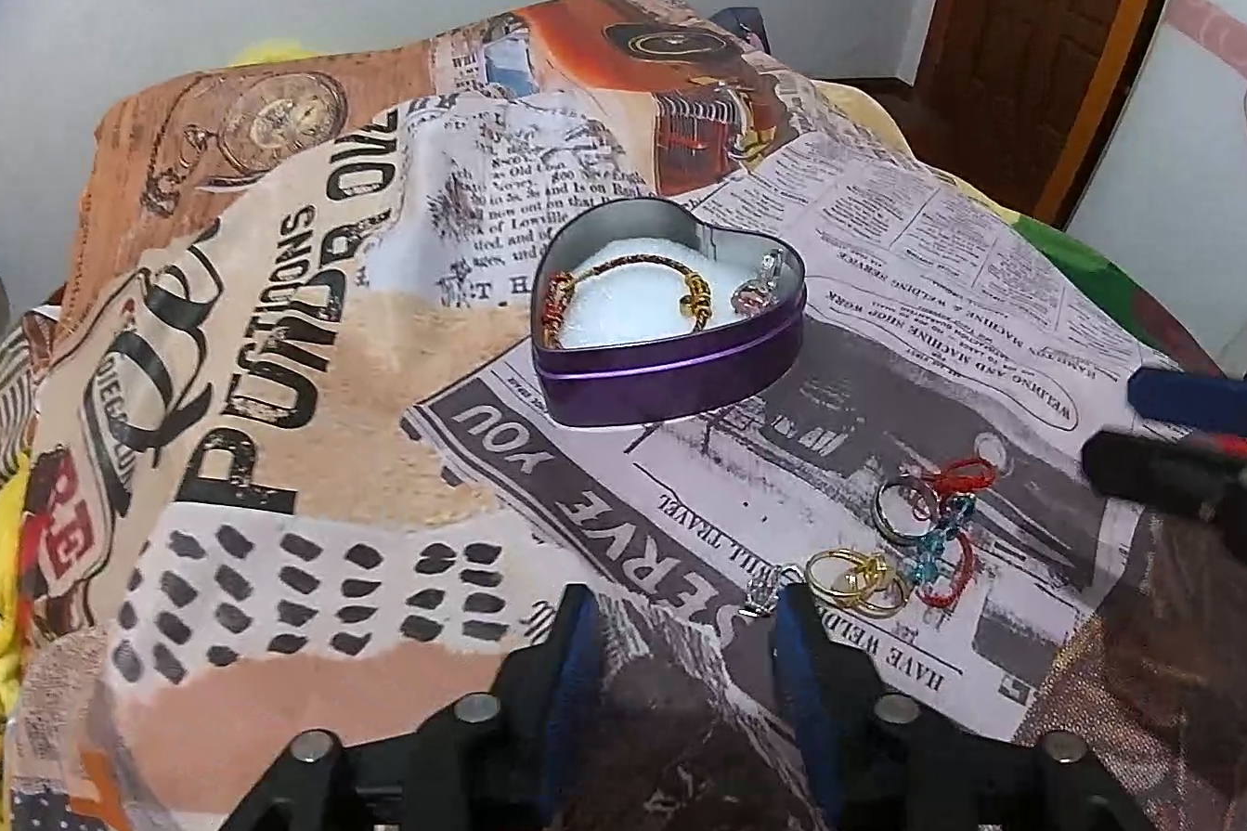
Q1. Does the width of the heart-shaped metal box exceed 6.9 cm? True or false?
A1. True.

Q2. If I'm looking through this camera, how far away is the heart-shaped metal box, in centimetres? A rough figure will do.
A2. 18 cm.

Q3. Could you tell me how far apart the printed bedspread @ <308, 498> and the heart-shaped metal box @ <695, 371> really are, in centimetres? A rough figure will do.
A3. 13 cm.

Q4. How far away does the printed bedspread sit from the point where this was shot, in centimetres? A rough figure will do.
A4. 14 cm.

